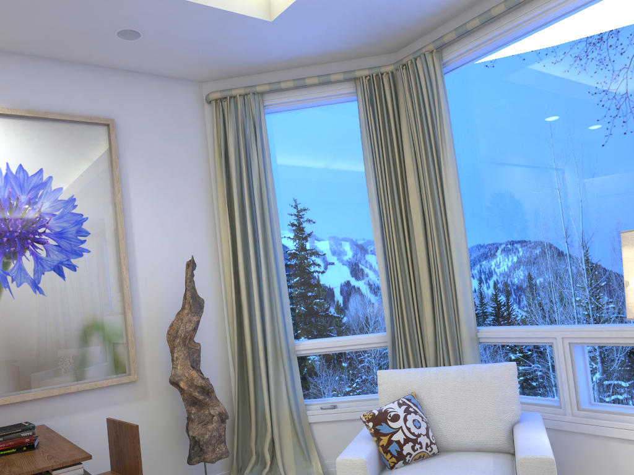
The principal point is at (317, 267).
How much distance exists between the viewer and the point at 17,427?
221 cm

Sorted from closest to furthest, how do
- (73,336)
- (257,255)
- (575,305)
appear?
(575,305) → (73,336) → (257,255)

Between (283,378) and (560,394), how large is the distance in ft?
4.97

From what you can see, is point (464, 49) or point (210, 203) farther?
point (210, 203)

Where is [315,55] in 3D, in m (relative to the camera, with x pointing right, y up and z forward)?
(-0.01, 1.25, 3.23)

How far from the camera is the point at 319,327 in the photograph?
3385 mm

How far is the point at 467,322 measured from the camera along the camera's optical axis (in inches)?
116

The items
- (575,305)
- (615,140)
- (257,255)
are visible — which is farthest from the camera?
(257,255)

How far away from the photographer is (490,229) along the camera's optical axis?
2.94 meters

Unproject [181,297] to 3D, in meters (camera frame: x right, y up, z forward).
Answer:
(-0.80, -0.18, 3.23)

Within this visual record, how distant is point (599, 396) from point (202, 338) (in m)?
2.12

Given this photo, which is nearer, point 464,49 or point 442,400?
point 442,400

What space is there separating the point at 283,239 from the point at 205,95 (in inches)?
40.7

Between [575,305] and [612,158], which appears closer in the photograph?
[612,158]

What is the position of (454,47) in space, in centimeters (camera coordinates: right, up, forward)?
(74, 118, 295)

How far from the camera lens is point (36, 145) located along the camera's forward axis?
2.83 meters

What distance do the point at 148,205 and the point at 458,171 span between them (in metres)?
1.78

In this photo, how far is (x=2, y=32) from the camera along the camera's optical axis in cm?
262

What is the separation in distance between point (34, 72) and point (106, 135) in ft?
1.50

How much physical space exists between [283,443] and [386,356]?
0.79m

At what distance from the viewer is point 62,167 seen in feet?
9.52

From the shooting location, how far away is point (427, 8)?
9.26 feet

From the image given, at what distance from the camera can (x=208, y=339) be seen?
330 centimetres
